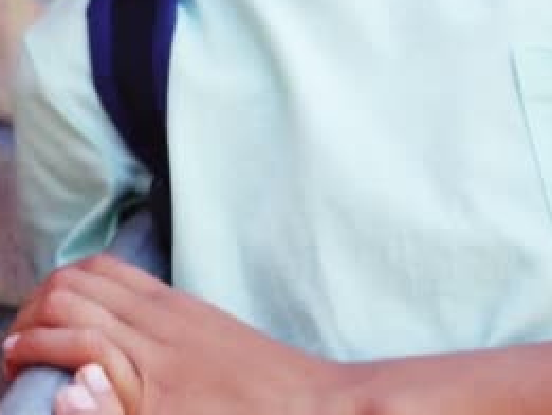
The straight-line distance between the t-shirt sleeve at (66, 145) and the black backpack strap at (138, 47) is 6.3 centimeters.
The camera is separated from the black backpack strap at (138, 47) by 112.1 centimeters.
